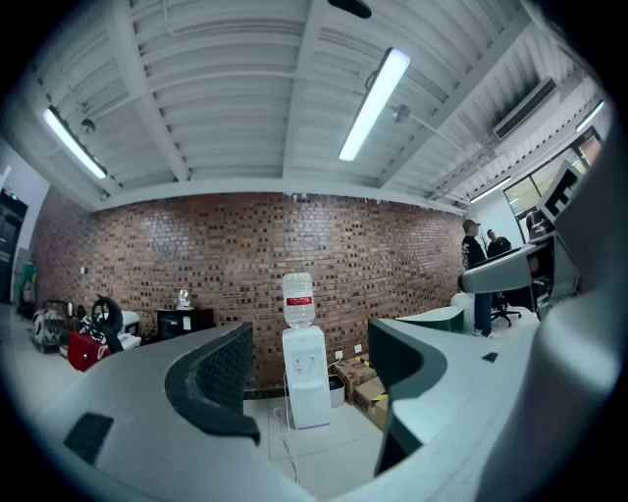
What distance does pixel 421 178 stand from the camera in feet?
8.162

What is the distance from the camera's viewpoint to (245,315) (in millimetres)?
1383

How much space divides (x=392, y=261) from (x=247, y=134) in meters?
2.536

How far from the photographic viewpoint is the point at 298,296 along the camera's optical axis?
1075mm

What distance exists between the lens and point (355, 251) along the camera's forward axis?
1.919m

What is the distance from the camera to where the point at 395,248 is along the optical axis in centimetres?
212.6

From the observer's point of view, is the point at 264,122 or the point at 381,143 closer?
the point at 264,122

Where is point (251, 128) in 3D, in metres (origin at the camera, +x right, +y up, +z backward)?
(-0.704, 1.381, -1.338)

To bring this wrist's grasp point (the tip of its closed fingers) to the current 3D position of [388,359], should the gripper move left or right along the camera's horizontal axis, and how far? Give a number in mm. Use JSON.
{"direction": "right", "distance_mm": 32}

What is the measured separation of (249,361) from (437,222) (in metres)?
3.904

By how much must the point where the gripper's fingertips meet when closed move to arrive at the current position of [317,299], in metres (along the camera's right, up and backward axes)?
(0.034, -0.505, -1.506)

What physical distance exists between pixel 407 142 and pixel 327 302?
2.498m

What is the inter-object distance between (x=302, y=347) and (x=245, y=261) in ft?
3.475

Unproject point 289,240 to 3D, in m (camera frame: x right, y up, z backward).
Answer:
(-0.279, 0.110, -1.731)

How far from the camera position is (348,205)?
2.123 metres

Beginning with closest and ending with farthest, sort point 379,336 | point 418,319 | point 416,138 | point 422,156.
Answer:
point 379,336, point 418,319, point 416,138, point 422,156

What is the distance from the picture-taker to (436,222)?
270.5 cm

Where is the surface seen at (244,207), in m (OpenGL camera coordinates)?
(-0.851, 0.529, -1.704)

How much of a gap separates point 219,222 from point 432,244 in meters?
3.526

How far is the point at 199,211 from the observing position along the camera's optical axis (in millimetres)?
1541

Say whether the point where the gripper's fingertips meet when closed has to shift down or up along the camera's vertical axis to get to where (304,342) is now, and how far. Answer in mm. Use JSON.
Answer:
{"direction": "down", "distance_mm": 603}

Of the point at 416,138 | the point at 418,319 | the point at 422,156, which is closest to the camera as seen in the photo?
the point at 418,319

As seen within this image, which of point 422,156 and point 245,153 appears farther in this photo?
point 422,156

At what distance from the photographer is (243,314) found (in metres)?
1.379

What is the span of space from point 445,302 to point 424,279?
0.780m

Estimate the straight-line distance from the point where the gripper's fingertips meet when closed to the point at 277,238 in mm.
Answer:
1658
